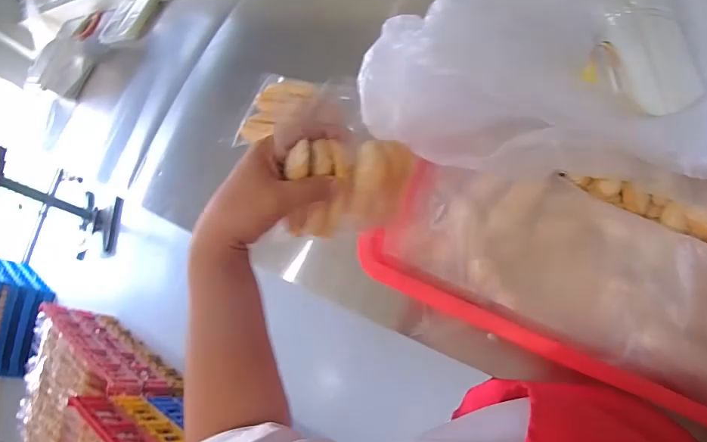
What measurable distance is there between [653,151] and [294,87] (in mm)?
449

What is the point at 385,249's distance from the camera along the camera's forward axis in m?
0.484

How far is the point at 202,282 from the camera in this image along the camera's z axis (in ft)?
1.139

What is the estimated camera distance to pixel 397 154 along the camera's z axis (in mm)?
344

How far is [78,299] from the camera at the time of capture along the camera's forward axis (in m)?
2.091

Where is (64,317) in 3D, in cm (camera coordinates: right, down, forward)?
(-114.1, 30.4, 152.1)

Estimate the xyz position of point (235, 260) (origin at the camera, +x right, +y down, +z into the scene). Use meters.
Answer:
(-0.092, 0.028, 0.353)

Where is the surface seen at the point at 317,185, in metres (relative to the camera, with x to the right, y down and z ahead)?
(-0.027, -0.026, 0.338)

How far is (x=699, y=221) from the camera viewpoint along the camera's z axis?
0.367 m

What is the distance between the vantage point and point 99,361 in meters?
1.338

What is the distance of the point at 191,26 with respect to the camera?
4.798ft

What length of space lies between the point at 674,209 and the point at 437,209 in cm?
24.9

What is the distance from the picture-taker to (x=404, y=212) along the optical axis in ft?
1.575

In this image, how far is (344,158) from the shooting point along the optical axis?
1.145 ft
